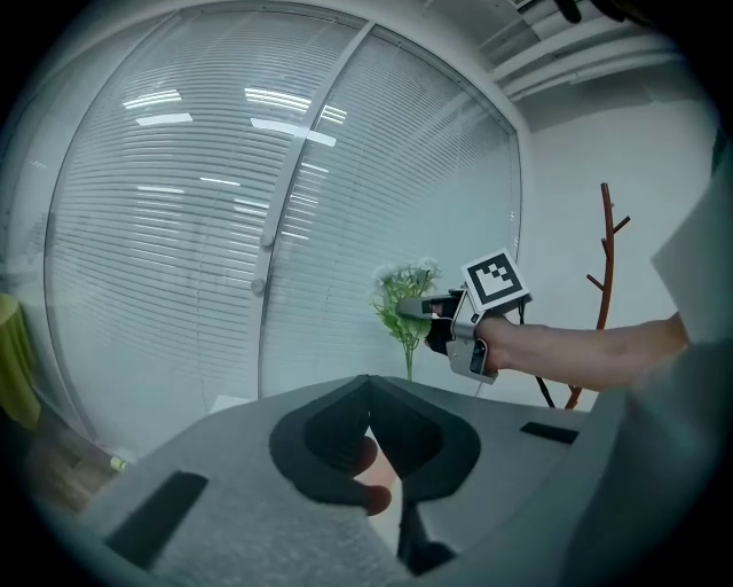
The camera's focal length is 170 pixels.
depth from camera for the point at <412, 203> 501 millimetres.
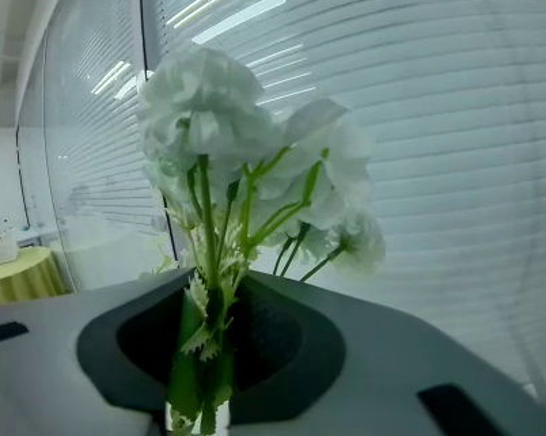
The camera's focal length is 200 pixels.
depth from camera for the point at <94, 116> 404 millimetres.
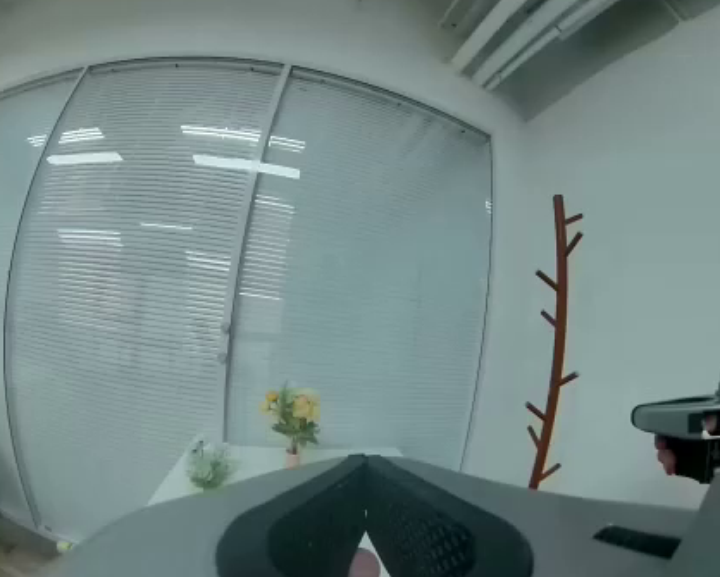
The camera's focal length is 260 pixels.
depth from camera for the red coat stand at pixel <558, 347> 669 millimetres.
